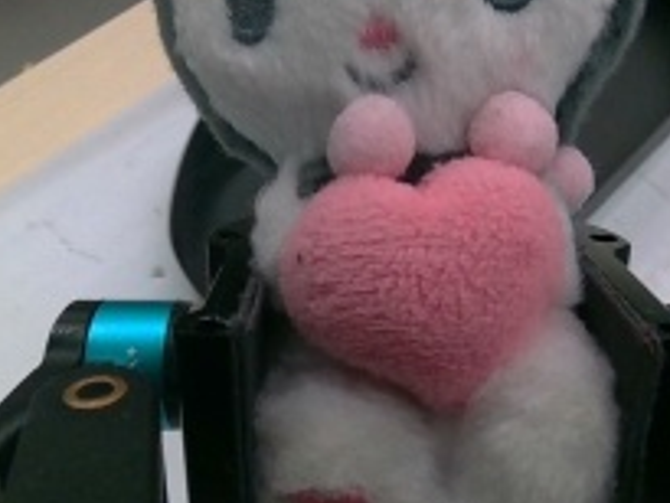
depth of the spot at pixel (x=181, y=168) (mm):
303
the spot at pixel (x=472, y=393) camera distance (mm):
77
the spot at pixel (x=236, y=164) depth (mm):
337
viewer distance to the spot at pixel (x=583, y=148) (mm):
336
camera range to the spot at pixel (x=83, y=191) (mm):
341
